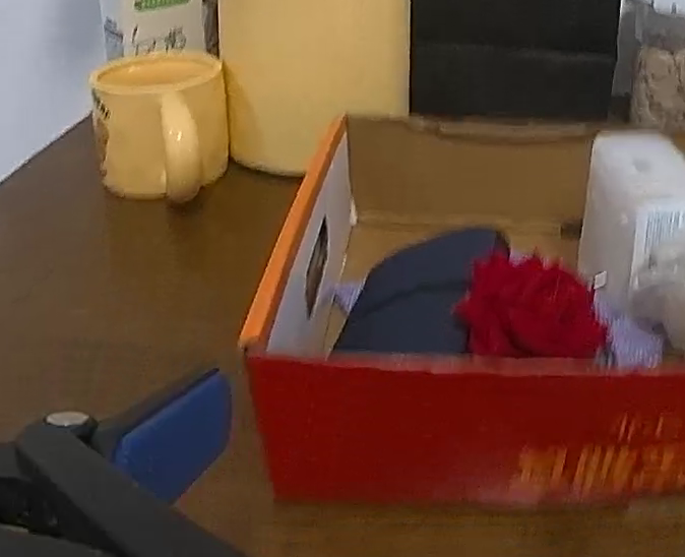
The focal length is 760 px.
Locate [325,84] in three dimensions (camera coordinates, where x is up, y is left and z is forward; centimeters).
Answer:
(13.1, 1.3, 51.0)

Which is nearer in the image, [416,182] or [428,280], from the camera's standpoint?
[428,280]

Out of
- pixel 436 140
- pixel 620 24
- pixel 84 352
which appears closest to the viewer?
pixel 84 352

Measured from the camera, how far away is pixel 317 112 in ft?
1.70

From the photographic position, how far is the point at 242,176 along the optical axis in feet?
1.77

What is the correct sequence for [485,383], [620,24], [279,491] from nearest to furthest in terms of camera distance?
1. [485,383]
2. [279,491]
3. [620,24]

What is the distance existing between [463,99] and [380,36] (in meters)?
0.14

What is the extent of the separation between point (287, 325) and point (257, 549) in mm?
84

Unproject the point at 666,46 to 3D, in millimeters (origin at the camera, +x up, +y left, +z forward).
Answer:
(190, -264, 564)

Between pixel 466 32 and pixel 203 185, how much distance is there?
0.26m

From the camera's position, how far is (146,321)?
0.39 metres

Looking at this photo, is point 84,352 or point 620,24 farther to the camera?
point 620,24

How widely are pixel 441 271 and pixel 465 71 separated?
1.131 feet

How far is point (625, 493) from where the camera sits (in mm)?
256

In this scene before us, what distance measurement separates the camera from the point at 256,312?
25.9 cm

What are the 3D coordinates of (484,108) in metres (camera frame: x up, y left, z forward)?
(0.145, -0.120, 0.632)

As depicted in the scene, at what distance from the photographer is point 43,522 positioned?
0.09 m

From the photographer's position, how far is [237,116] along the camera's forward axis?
537 mm

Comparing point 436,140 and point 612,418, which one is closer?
point 612,418

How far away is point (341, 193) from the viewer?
42.8 cm

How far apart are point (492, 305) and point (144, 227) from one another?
0.28 meters

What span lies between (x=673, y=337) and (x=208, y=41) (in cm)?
47.9

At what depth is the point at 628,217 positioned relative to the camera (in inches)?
12.71
